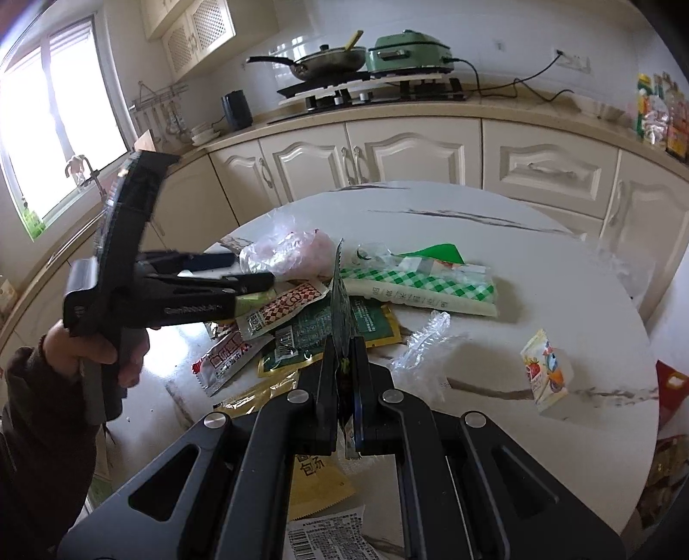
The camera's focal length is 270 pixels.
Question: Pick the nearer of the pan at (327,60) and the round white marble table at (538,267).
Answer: The round white marble table

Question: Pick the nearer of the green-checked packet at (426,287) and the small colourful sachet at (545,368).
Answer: The small colourful sachet

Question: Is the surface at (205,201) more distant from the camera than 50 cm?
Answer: Yes

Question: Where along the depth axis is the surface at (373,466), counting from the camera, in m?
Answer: About 0.126 m

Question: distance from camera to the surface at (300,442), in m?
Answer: About 0.065 m

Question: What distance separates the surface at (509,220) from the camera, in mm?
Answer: About 265 mm

